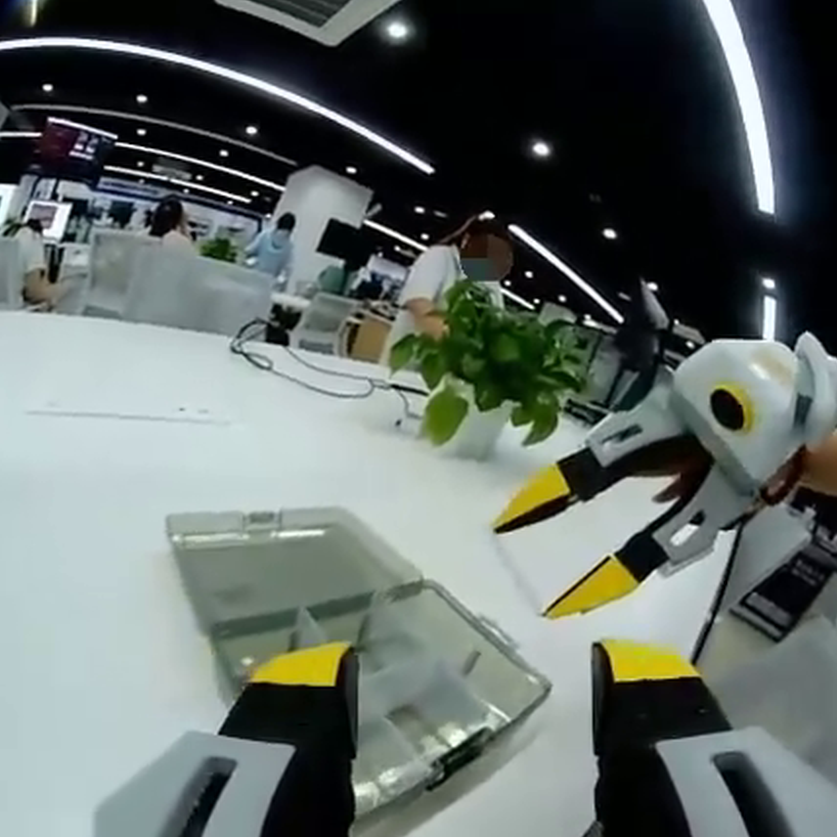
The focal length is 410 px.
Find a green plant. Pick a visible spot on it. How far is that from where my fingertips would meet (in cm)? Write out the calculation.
Where the fingertips would meet: at (482, 659), depth: about 11.6 cm
Green plant: at (521, 360), depth: about 66.7 cm
Ahead = object depth - fingertip depth = 66.7 - 11.6 = 55.1 cm
Right of the fingertips: about 8.0 cm
Down from the fingertips: about -23.4 cm
Total distance = sqrt(ahead^2 + right^2 + down^2) = sqrt(55.1^2 + 8.0^2 + (-23.4)^2) = 60.4 cm
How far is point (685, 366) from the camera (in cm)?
19.2
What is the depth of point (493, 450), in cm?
82.3
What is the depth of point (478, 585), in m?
0.384
